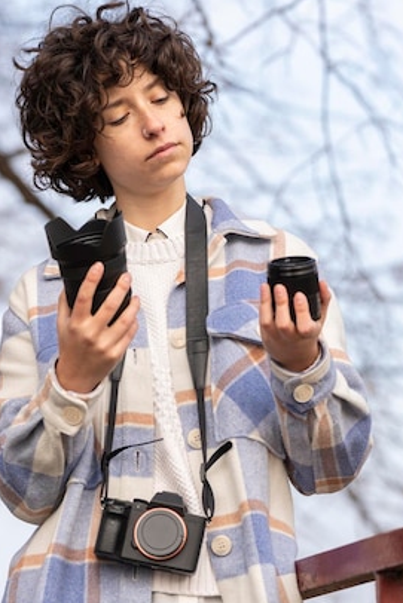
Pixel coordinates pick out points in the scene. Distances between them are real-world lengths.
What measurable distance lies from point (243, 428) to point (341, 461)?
159mm

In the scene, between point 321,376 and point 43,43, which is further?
point 43,43

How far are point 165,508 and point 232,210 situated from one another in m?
0.70

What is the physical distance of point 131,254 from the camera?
13.3ft

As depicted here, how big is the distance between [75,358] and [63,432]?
5.1 inches

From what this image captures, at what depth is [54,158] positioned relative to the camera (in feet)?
13.8

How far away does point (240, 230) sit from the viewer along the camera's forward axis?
3962mm

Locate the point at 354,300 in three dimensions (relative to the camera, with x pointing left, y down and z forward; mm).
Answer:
(-648, -3, 10772)

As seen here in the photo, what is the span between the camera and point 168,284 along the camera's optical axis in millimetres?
3981

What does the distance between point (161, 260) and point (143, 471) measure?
0.42 m

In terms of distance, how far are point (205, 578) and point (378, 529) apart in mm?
7545

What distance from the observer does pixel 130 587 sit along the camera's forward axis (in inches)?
143

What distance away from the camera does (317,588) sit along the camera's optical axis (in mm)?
3740

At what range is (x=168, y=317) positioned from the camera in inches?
154

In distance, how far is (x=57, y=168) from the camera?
4235mm

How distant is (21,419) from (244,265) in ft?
1.51

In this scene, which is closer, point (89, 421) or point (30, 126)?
point (89, 421)

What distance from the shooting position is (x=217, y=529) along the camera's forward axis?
365 centimetres

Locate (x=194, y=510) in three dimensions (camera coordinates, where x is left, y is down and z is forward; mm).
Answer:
(11, 306, 3720)

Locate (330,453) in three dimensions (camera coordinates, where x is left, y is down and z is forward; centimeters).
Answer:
(-18, 22, 363)

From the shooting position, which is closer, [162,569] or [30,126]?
[162,569]
